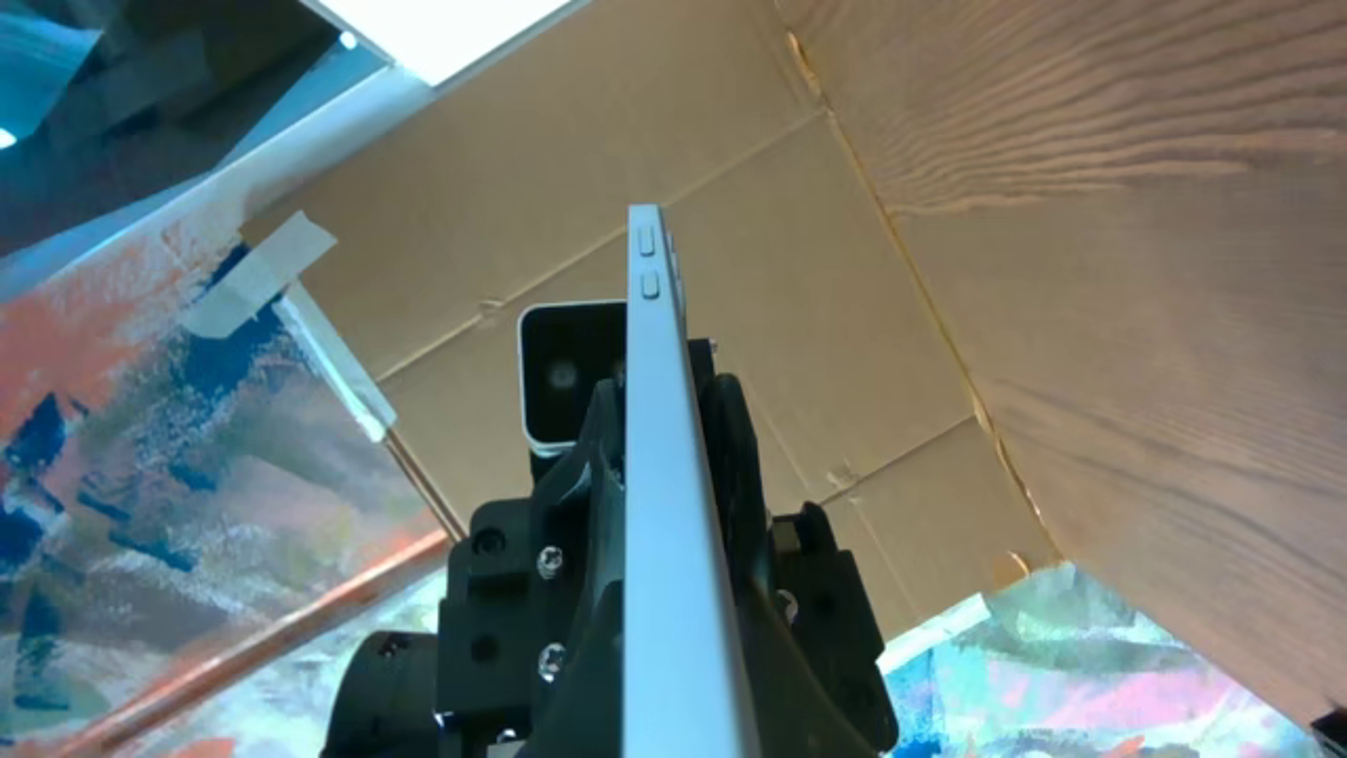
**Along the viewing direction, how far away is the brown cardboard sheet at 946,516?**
81.0 centimetres.

